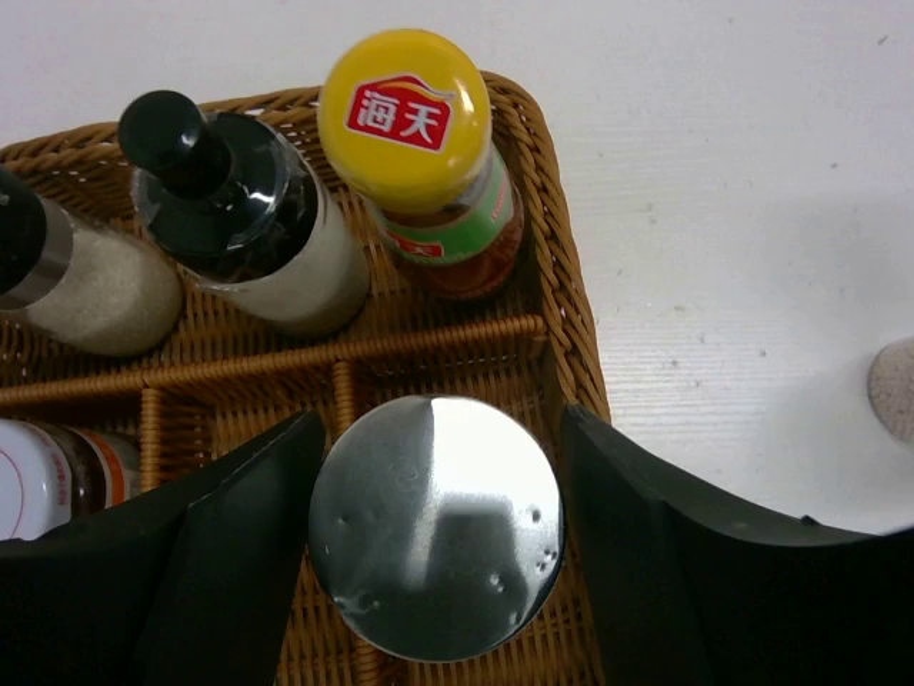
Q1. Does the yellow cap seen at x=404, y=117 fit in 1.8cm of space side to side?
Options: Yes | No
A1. No

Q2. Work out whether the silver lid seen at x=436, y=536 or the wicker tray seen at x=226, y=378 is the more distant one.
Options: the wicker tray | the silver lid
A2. the wicker tray

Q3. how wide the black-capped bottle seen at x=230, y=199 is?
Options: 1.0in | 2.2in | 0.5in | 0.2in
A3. 2.2in

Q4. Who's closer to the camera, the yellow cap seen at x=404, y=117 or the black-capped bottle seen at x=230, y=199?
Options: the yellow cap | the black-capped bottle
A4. the yellow cap

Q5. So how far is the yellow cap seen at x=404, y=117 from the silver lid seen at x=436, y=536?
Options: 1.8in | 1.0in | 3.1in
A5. 3.1in

